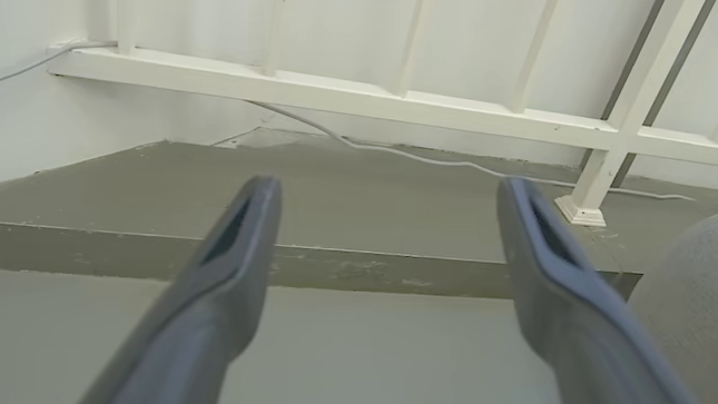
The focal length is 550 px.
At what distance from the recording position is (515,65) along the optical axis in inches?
42.57

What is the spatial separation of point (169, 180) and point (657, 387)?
83.5 cm

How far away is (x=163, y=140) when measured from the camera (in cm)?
92.0

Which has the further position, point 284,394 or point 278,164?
point 278,164

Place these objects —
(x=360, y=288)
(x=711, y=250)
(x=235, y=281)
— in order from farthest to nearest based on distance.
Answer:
1. (x=360, y=288)
2. (x=711, y=250)
3. (x=235, y=281)

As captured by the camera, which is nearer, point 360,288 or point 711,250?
point 711,250

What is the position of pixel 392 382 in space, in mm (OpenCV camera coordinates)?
(42, 227, 702)

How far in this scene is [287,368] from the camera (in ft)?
2.248

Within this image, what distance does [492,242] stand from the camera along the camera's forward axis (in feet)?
2.853

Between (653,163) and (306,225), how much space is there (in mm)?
823

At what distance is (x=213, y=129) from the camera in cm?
97.6

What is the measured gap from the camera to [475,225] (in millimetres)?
904

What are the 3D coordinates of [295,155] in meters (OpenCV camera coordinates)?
(-0.113, -0.084, 0.972)

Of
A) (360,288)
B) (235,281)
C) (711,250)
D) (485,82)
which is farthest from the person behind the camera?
(485,82)

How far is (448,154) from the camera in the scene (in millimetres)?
1102

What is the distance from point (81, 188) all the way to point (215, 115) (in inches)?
10.85

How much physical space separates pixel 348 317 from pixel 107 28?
515 millimetres

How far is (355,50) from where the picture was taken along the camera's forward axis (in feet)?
3.355

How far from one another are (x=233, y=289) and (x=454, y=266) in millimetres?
763

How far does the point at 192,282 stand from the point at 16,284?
0.753m

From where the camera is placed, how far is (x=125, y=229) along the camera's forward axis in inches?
28.38

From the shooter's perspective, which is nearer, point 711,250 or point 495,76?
point 711,250

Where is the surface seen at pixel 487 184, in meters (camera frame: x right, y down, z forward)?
(0.240, -0.034, 1.019)
